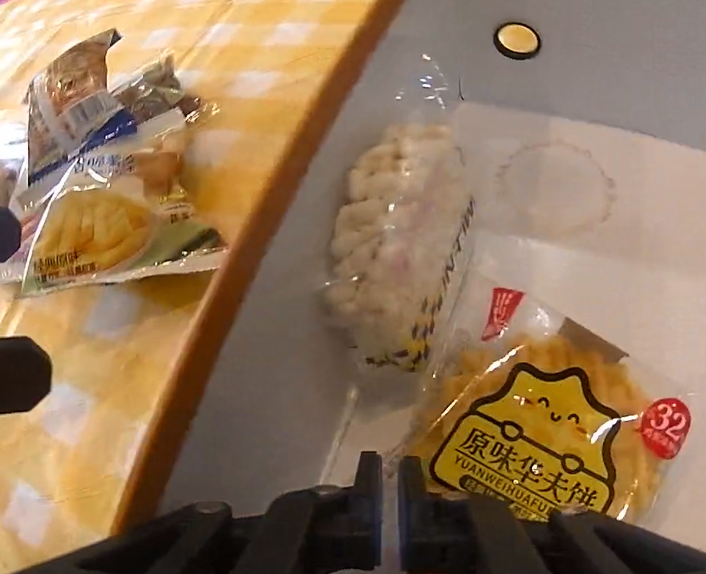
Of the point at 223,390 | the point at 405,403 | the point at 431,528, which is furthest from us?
the point at 405,403

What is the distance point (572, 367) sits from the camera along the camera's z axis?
15.9 centimetres

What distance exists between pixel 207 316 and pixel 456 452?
91 millimetres

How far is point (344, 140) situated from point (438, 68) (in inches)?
3.87

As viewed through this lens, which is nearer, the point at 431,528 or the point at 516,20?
the point at 431,528

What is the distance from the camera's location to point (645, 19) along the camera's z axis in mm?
186

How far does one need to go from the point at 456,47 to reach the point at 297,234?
161 mm

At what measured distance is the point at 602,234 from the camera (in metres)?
0.223

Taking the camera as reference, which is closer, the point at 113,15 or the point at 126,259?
the point at 126,259

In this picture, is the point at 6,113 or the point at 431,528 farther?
the point at 6,113

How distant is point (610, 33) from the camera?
202 millimetres

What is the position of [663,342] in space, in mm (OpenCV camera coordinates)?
(127, 20, 195)

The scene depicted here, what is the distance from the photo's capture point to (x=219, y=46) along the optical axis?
0.355m

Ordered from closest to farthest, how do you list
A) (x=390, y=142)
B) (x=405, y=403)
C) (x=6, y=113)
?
(x=390, y=142) < (x=405, y=403) < (x=6, y=113)

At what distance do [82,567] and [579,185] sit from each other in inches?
9.60

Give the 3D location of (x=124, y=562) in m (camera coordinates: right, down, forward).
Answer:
(-0.036, 0.041, 0.070)

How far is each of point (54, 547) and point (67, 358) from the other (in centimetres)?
9.6

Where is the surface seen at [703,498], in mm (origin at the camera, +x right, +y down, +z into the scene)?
(132, 78, 162)

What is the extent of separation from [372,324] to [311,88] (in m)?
0.199

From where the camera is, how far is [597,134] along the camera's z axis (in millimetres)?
249

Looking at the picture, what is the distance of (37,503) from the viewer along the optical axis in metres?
0.215

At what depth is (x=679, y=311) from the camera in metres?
0.199

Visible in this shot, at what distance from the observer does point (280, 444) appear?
0.151m
